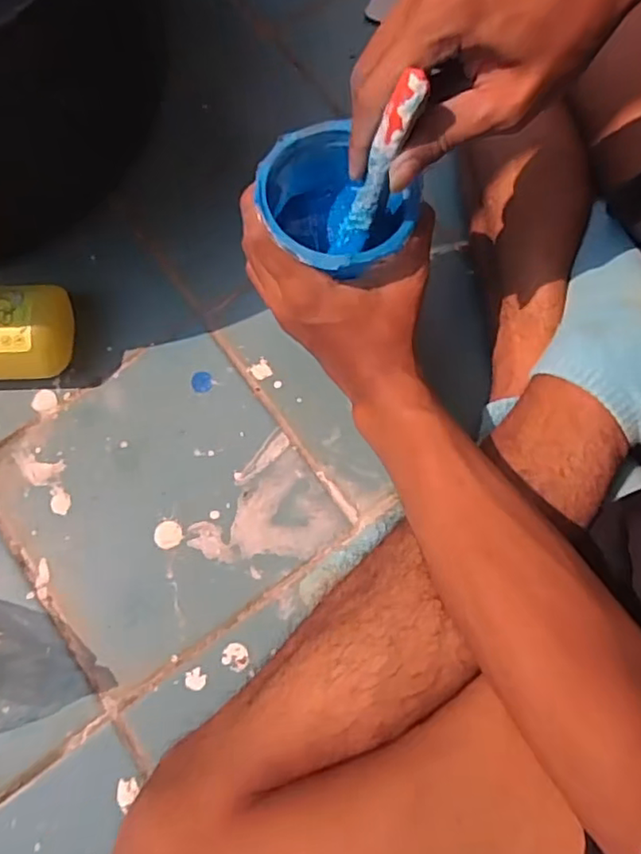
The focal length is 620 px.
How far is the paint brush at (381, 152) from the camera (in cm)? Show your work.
Edge pixels: (412, 68), (339, 255)
Real size parallel to the image plane ≈ 10.0 cm
Apparent size = √((412 - 339)² + (255 - 68)²) = 201 px
Depth = focal length × real size / apparent size = 620 × 10.0 / 201 = 30.8 cm
